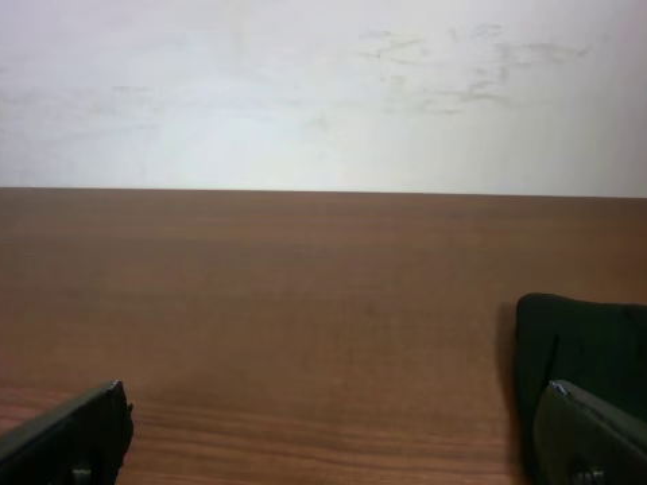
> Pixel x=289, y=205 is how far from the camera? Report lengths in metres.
Roughly 0.598m.
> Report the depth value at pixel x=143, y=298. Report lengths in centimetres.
Roughly 42.8cm.
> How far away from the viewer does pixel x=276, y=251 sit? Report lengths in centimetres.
Roughly 49.5cm.
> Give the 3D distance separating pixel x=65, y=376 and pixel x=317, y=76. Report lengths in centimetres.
Roughly 43.1cm.
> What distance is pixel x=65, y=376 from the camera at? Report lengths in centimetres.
Roughly 34.1cm.
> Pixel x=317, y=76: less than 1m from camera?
Yes.
